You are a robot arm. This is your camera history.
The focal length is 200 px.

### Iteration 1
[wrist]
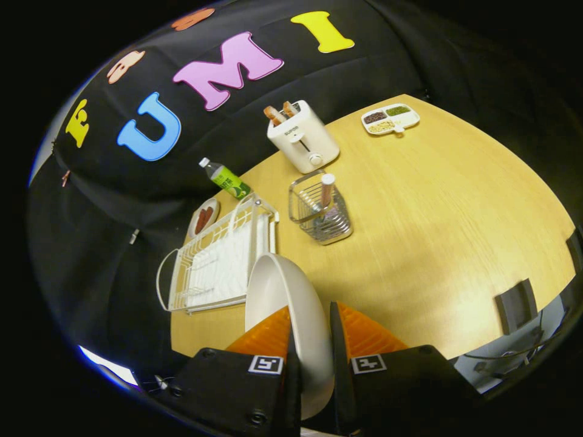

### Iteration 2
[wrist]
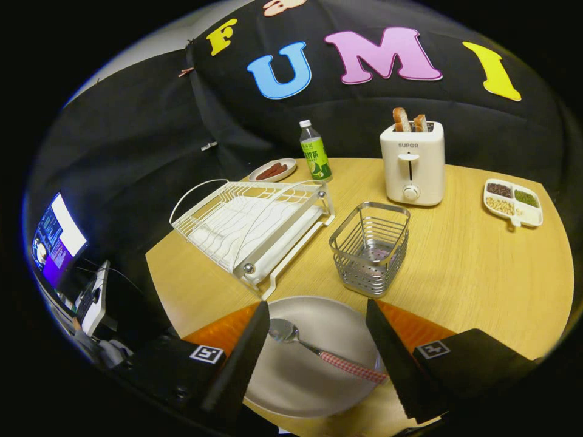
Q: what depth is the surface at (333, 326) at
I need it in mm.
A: That's 205 mm.
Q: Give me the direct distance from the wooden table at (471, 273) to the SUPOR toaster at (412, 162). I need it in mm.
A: Straight line: 225 mm.
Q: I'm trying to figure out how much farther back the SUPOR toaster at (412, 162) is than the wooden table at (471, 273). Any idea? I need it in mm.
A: Just about 106 mm.
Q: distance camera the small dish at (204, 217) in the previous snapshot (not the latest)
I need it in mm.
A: Around 736 mm.
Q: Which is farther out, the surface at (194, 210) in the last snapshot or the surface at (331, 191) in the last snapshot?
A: The surface at (194, 210) in the last snapshot is farther.
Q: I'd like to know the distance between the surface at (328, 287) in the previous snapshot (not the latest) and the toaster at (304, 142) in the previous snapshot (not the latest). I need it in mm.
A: It comes to 340 mm.
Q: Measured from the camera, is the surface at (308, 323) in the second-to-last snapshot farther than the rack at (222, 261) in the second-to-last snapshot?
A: no
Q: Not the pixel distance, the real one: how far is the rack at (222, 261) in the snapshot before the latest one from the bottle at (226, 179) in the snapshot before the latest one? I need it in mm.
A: I'd say 263 mm.
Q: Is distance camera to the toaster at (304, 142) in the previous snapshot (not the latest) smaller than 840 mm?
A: yes
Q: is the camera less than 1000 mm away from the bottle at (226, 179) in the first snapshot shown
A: yes
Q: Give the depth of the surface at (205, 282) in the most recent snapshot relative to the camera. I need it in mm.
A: Close to 370 mm.
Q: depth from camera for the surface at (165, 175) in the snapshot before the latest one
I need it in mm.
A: Depth: 773 mm.
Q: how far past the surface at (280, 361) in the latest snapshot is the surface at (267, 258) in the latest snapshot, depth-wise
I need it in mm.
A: 151 mm farther.
